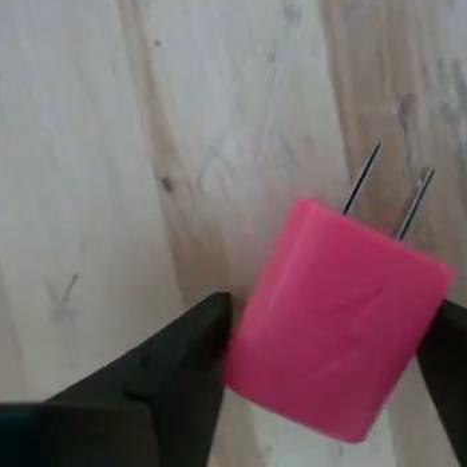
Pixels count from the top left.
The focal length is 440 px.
I'm wondering whether the pink plug block is less wide than 20 millimeters.
No.
